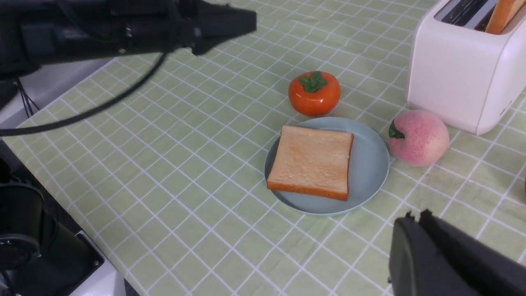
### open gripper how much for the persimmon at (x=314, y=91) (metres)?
0.087

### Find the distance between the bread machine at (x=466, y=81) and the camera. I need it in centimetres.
48.2

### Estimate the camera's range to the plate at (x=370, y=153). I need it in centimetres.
56.9

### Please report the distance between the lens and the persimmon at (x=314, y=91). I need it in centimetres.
61.5

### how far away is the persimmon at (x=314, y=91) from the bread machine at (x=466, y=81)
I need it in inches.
8.8

